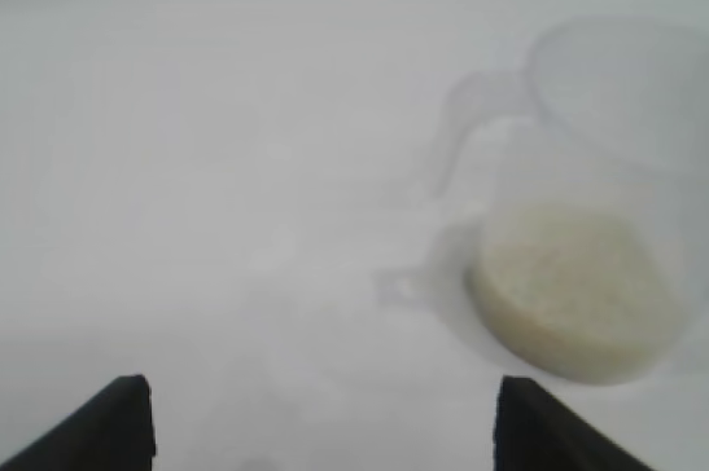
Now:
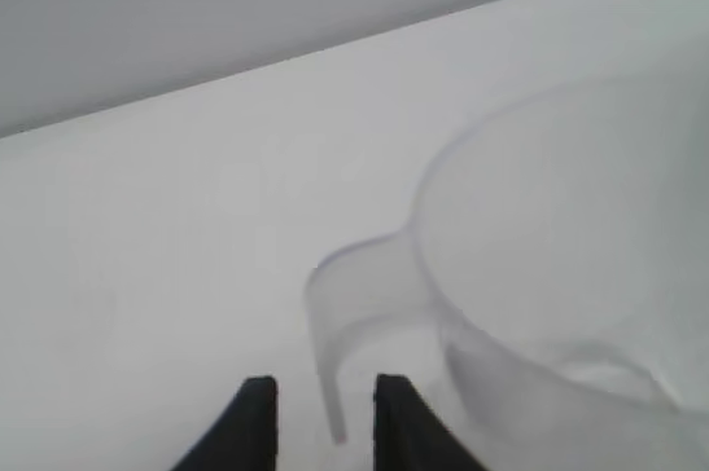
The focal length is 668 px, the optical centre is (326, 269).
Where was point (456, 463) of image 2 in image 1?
on the gripper
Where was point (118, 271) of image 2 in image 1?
[237, 104]
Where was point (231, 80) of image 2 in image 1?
out of view
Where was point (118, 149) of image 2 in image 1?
[226, 2]
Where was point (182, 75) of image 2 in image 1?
out of view
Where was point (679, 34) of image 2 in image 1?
out of view
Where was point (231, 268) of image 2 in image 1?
[338, 124]
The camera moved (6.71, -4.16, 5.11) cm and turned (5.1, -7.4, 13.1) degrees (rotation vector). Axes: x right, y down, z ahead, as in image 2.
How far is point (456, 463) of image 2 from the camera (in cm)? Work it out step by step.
Same point in image 1: it moves with the camera, so can't triangulate
Estimated depth ≈ 8.9 cm
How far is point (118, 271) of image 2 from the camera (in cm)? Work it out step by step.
Same point in image 1: (237, 104)
Lens distortion: small
With the camera's turn undone = (237, 104) rotated by (-5.1, 7.4, -13.1) degrees = (297, 181)
Disparity in x = 297 - 118 = 179 px
Pixels from centre = 297 - 326 = -29 px
Depth = (focal length × move right - pixels from centre × move ahead) / disparity = (668 × 6.71 - (-29) × 5.11) / 179 = (4482.28 - (-148.19)) / 179 = 4630.47 / 179 = 25.9 cm
